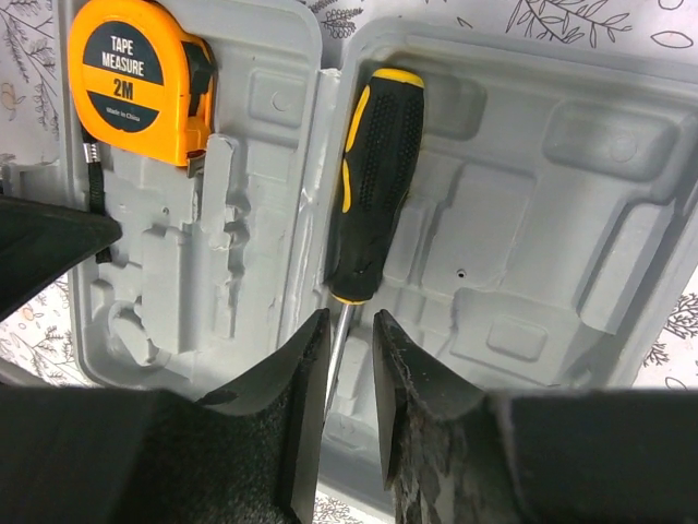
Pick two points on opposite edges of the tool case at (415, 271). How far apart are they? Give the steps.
Real size ≈ 23.5 cm
Edge pixels: (120, 223), (668, 313)
Apparent size = sqrt((668 - 120)^2 + (313 - 223)^2) = 555 px
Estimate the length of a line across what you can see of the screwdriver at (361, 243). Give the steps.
Real size ≈ 2.3 cm
Edge pixels: (330, 236), (388, 250)
Apparent size = sqrt((388 - 330)^2 + (250 - 236)^2) = 60 px
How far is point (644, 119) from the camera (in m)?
0.128
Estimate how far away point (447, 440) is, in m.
0.042
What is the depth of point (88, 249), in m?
0.208
